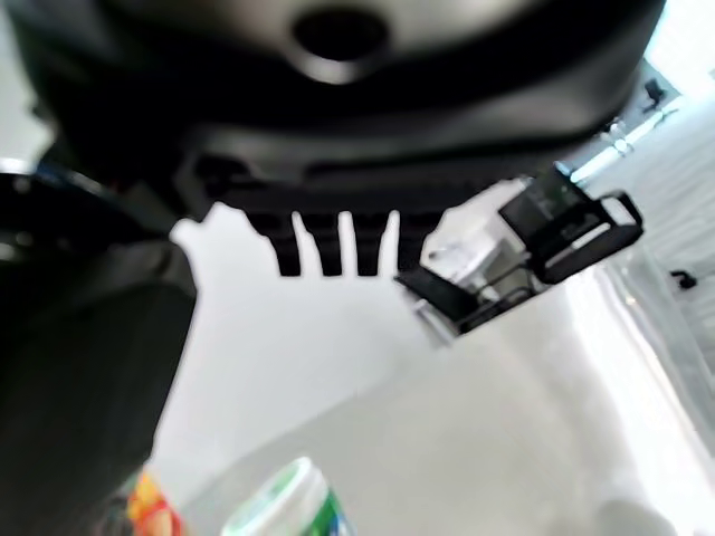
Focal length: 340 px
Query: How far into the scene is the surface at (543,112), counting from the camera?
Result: about 5.2 centimeters
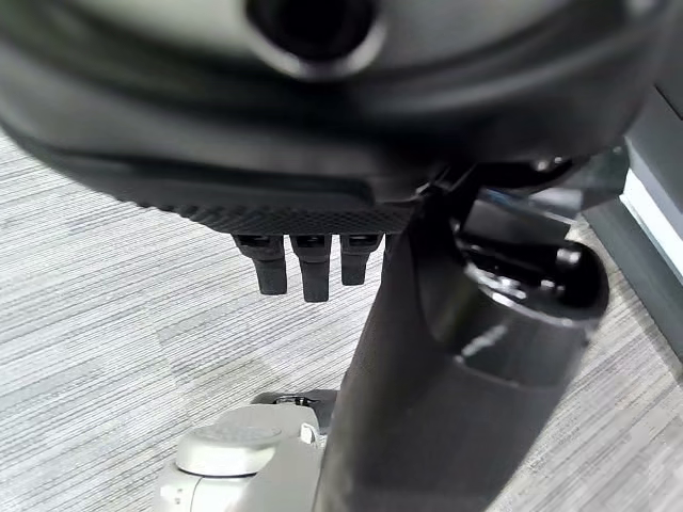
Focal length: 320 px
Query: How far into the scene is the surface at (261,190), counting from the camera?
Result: about 6.3 centimeters
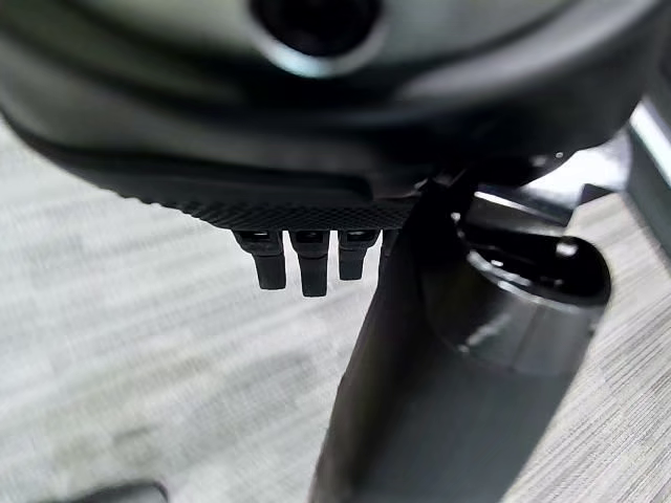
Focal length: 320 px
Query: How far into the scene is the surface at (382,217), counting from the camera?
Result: about 8.7 centimeters
